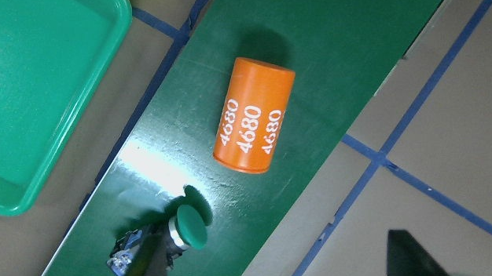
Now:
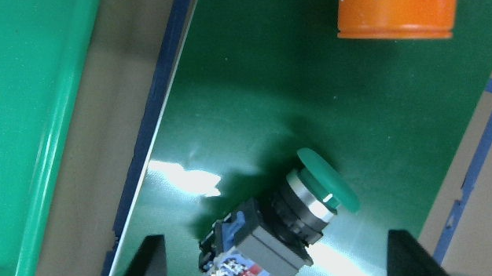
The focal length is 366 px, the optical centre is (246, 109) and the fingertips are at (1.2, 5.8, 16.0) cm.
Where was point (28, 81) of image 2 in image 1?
[67, 71]
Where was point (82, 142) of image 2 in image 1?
[90, 119]
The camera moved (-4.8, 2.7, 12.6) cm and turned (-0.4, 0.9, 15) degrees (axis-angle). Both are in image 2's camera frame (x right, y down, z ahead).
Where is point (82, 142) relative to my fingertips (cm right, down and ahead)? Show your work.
Match in image 1: (90, 119)
Lens distortion: small
Corrected for the turn = (90, 119) rotated by (0.4, -0.9, -15) degrees = (91, 158)
Disparity in y = 158 − 142 = 16 px
Pixels from centre = 158 − 109 = 49 px
Depth = (focal length × move down − pixels from centre × move ahead) / disparity = (366 × 2.7 − 49 × 12.6) / 16 = (988.2 − 617.4) / 16 = 370.8 / 16 = 23.2 cm
Right of the camera = (x − centre x) × depth / focal length = (82 − 246) × 23.2 / 366 = -10.4 cm
Down from the camera = (y − centre y) × depth / focal length = (142 − 109) × 23.2 / 366 = 2.1 cm
From the fingertips = (right, down, depth) − fingertips = (-10.4, 2.1, 23.2) − (1.2, 5.8, 16.0) = (-11.6, -3.7, 7.2) cm
Between the fingers? no
